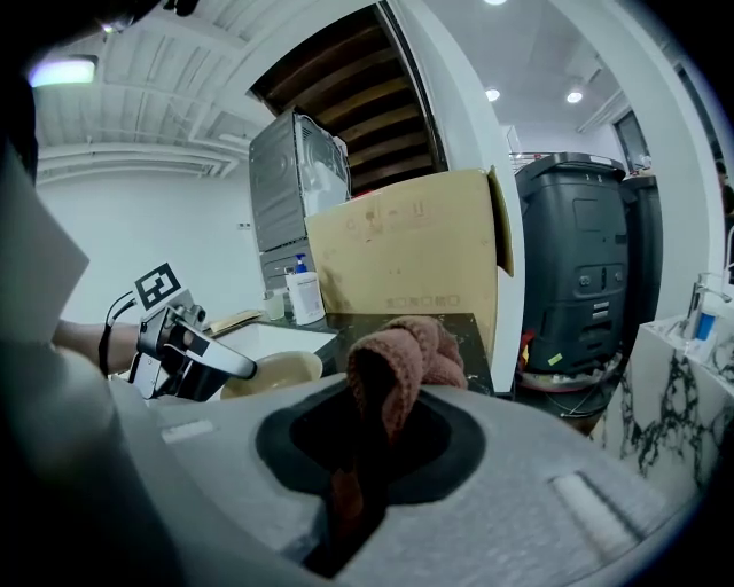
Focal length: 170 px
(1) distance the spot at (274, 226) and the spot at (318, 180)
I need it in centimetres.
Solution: 37.2
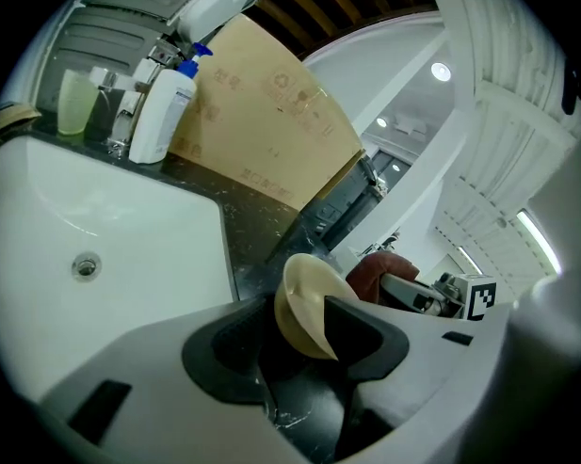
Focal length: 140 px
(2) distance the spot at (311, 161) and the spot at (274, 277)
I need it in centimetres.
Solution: 37.4
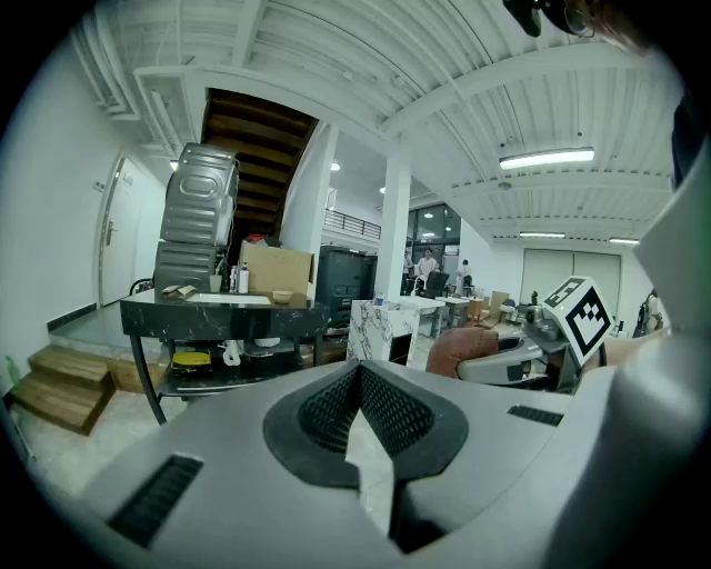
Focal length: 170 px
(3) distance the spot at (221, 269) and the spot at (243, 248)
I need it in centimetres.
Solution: 39.3
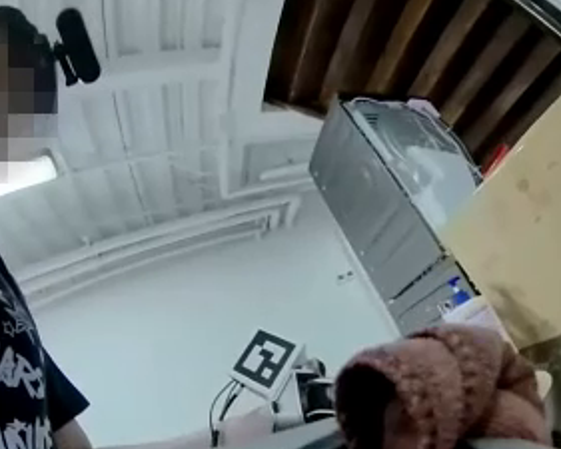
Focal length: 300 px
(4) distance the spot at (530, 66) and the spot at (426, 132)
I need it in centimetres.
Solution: 114.6
